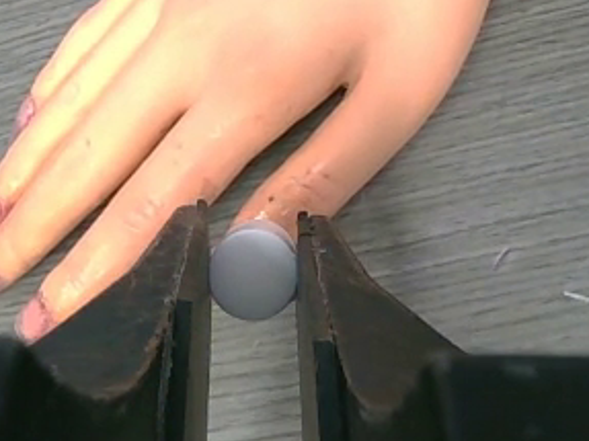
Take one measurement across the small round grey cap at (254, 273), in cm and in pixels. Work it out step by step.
True size ≈ 1.7 cm
Endpoints: (254, 220), (254, 321)
Size in pixels = 321 − 220 = 101 px
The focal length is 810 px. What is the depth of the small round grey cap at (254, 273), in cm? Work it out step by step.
Depth = focal length × true size / size in pixels = 810 × 1.7 / 101 = 13.6 cm
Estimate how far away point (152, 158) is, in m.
0.186
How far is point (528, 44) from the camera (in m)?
0.192
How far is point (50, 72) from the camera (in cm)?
21.4
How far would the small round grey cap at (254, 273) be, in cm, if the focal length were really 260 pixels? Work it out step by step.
Depth = focal length × true size / size in pixels = 260 × 1.7 / 101 = 4.4 cm
